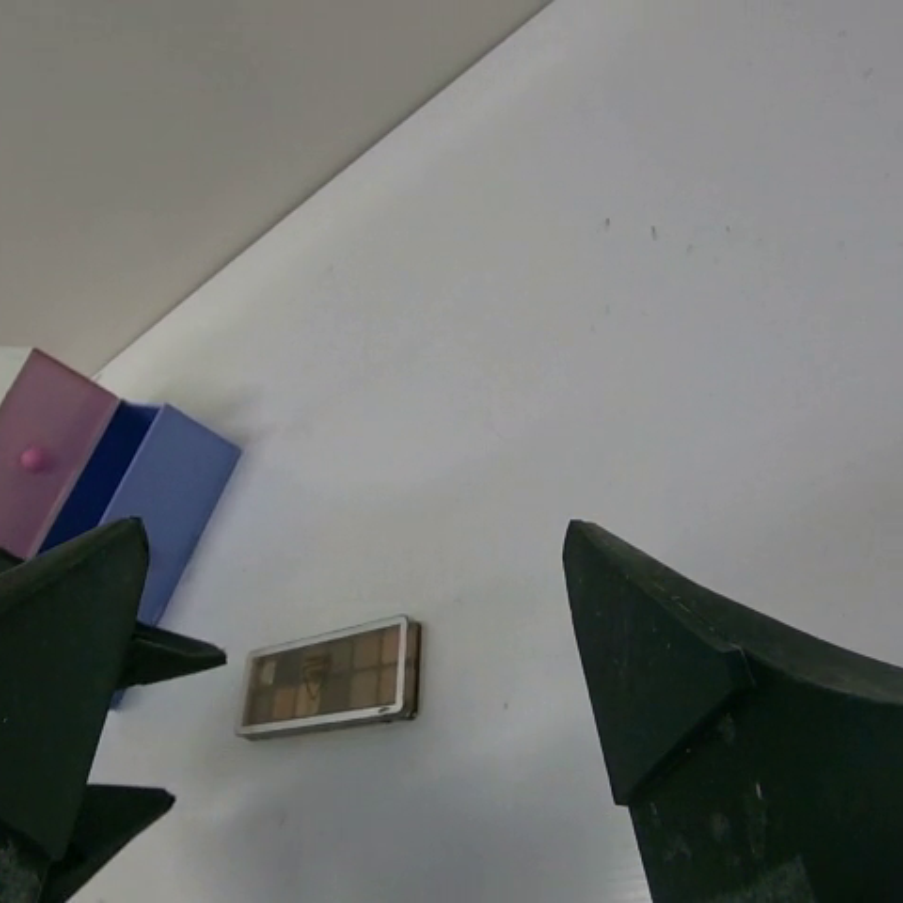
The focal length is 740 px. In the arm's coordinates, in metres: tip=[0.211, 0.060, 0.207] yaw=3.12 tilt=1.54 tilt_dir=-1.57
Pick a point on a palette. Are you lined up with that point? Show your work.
Palette: pixel (352, 676)
Where the gripper would land, going straight down: (736, 750)
Gap right in the image ≈ -0.182 m
Gap up in the image ≈ 0.069 m
Image right, in the arm's axes = (cos(yaw), sin(yaw)) = (cos(3.12), sin(3.12)) = (-1.000, 0.022)
Image up, in the arm's axes = (-sin(yaw), cos(yaw)) = (-0.022, -1.000)
Move = gap right · image right + gap up · image up = -0.182 · (-1.000, 0.022) + 0.069 · (-0.022, -1.000) = (0.180, -0.073) m
New position = tip + move = (0.211, 0.060) + (0.180, -0.073) = (0.391, -0.013) m
Distance to move = √(0.180² + (-0.073)²) = 0.194 m
Lined up (within 0.02 m)? 0.194 ≥ 0.02, so no
